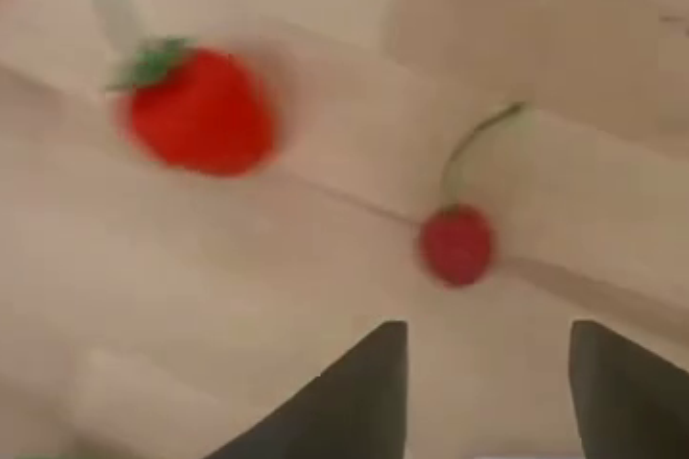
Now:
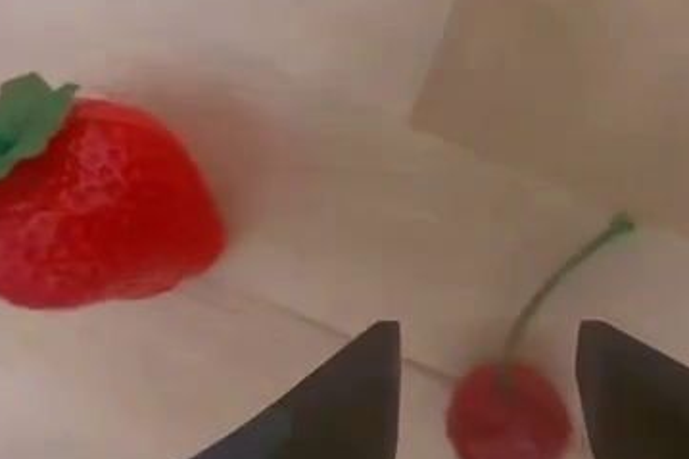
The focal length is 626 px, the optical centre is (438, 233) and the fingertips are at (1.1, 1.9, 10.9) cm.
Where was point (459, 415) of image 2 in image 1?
[422, 240]
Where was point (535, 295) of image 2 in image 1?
[458, 147]
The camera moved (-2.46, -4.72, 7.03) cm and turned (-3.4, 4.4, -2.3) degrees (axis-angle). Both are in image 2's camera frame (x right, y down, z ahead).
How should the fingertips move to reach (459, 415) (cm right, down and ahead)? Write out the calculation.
Match in image 1: (422, 240)
Lens distortion: small
Corrected for the turn = (422, 240) rotated by (3.4, -4.4, 2.3) degrees = (374, 201)
Shift in y = 201 - 415 = -214 px
Pixels from centre = 201 - 233 = -32 px
Depth = (focal length * move down - pixels from centre * move ahead) / shift = (626 * (-4.72) - (-32) * 7.03) / (-214) = (-2954.72 - (-224.96)) / (-214) = -2729.76 / (-214) = 12.8 cm
Right of the camera = (x - centre x) * depth / focal length = (459 - 438) * 12.8 / 626 = 0.4 cm
Down from the camera = (y - centre y) * depth / focal length = (415 - 233) * 12.8 / 626 = 3.7 cm
From the fingertips = (right, down, depth) - fingertips = (0.4, 3.7, 12.8) - (1.1, 1.9, 10.9) = (-0.7, 1.8, 1.9) cm
Is that point where the fingertips would close? no
